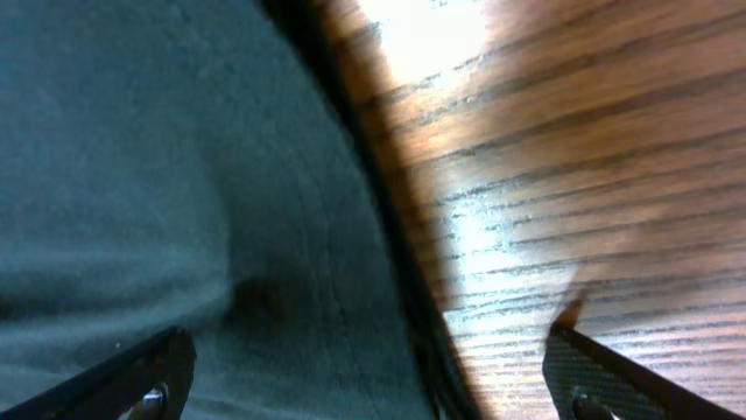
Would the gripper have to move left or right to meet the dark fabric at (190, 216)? left
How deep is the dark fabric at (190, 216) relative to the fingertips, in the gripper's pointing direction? about 1.7 cm
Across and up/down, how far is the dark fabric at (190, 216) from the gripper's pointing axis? left by 4.7 cm; up by 2.8 cm
